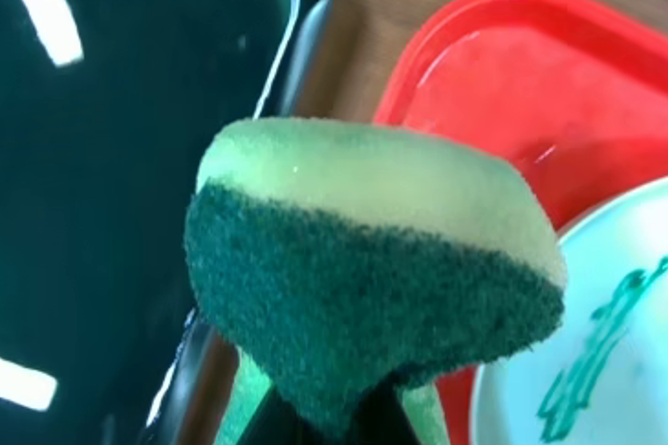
Prompt: ok so the red tray at (x=538, y=77) and the sponge at (x=376, y=264), which one is further away from the camera in this shot
Response: red tray

Prompt: Hey, how wide's the sponge at (x=376, y=264) (metres)? A rough figure will do. Digits only.
Response: 0.05

